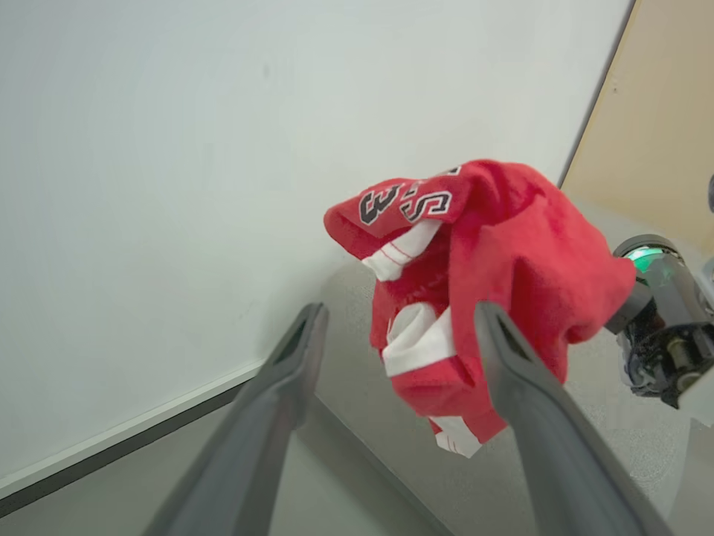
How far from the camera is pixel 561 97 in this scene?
48.23 inches

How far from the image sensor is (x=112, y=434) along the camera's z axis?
59.4 cm

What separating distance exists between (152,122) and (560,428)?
0.528 metres

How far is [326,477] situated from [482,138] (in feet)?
2.983

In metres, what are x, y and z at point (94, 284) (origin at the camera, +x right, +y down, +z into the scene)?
(-0.337, 0.021, 0.488)

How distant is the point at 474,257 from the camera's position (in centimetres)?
13.9

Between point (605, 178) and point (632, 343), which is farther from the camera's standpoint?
point (605, 178)

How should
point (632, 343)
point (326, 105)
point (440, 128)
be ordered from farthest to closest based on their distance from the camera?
point (440, 128), point (326, 105), point (632, 343)

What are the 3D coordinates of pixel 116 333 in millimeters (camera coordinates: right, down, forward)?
(-341, 93, 534)

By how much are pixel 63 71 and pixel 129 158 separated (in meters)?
0.102

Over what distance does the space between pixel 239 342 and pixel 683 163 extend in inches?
61.71

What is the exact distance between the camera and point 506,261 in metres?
0.126

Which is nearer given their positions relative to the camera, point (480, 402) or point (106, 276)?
point (480, 402)

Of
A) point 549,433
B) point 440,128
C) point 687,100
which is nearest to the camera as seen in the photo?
point 549,433

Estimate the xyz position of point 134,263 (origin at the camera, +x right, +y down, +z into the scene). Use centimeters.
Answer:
(-29.8, -0.6, 51.2)

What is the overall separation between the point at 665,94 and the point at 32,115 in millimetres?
1711

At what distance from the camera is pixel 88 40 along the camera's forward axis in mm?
388

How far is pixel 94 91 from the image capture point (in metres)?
0.408

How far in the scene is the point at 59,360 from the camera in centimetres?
49.6

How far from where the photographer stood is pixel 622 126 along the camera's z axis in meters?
1.319

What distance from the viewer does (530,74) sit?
1018 mm

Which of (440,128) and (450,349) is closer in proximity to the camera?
(450,349)

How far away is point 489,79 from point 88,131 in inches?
33.23
